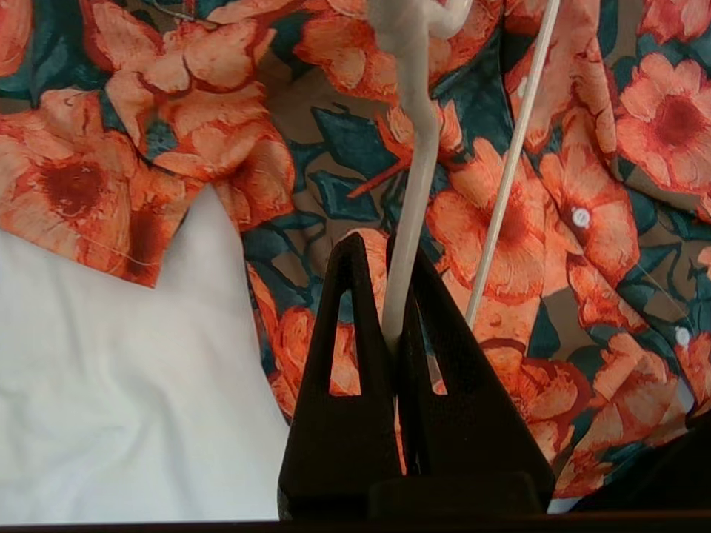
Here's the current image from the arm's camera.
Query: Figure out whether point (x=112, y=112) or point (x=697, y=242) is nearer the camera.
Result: point (x=112, y=112)
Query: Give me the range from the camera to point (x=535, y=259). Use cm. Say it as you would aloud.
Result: thirty-one centimetres
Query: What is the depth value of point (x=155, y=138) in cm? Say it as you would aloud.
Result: twenty-seven centimetres
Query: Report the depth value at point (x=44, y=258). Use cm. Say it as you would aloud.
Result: twenty-seven centimetres
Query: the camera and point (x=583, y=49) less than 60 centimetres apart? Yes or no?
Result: yes
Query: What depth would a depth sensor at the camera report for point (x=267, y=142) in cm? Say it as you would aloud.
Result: twenty-nine centimetres
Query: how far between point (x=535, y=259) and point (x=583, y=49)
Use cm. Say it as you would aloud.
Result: sixteen centimetres
